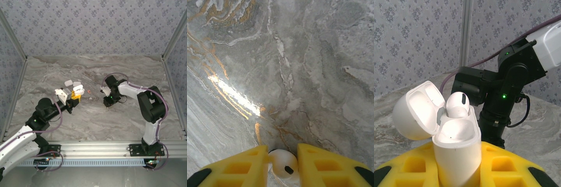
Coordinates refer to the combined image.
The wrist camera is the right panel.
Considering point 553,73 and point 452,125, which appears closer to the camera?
point 452,125

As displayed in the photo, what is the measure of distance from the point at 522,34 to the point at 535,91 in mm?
547

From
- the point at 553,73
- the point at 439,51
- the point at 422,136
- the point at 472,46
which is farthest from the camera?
the point at 472,46

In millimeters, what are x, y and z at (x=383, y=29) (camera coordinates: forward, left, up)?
(536, 308, 234)

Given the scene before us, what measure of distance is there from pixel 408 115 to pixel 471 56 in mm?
908

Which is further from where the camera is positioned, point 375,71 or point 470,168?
point 375,71

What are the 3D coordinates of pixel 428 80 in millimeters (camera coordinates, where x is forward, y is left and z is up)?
(774, 199, 69)

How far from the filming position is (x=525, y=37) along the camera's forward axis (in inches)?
10.53

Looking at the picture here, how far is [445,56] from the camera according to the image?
844mm

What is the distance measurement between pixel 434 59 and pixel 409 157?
765 mm

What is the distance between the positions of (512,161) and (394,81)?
0.674 metres

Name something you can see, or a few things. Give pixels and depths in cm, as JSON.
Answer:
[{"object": "lid", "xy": [417, 111], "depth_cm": 6.0}, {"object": "white charging case", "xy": [457, 152], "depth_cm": 5.8}]

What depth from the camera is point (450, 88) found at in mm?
701

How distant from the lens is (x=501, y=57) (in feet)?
0.892

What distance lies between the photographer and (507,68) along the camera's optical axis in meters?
0.252

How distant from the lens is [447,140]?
0.209 feet

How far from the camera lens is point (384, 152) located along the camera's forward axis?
0.377 metres

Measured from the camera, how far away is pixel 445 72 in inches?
34.53
